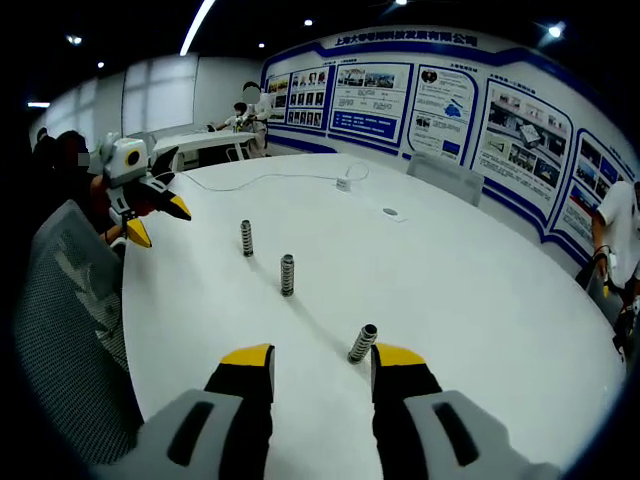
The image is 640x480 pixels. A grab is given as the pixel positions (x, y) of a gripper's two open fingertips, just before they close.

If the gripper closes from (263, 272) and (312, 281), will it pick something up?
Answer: Yes

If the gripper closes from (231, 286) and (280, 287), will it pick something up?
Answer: No

